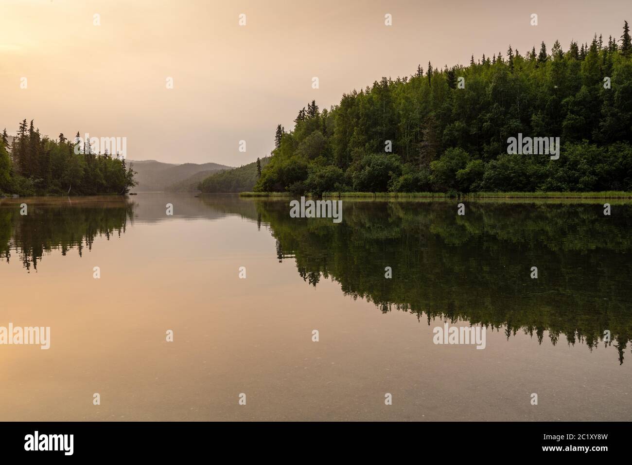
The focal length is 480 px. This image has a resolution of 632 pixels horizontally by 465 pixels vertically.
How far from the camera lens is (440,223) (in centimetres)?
3603

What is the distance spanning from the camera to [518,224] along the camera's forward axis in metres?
34.1

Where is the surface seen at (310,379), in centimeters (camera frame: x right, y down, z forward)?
(-8, 219, 714)

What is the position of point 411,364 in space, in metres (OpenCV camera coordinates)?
(1.55, 2.14, 7.80)

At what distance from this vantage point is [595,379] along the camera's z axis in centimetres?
705

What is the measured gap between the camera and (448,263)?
58.6ft

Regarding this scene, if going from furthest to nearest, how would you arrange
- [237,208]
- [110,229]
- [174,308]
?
[237,208] → [110,229] → [174,308]

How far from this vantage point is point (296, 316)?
10859mm

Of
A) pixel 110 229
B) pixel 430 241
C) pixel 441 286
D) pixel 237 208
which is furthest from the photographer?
pixel 237 208

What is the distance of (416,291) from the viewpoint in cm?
1331

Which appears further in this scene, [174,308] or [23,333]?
[174,308]

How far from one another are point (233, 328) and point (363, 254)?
1139 centimetres

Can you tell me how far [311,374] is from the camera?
735 centimetres

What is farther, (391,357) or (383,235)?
(383,235)

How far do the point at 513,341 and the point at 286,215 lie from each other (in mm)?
43489

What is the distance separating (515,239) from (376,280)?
44.1 ft

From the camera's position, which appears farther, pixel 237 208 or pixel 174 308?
pixel 237 208

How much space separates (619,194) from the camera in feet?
254

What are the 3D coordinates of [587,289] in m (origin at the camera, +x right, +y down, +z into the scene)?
(7.49, 1.56, 13.23)

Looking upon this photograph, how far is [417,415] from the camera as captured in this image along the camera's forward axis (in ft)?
19.7

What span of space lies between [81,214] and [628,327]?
53.3 meters
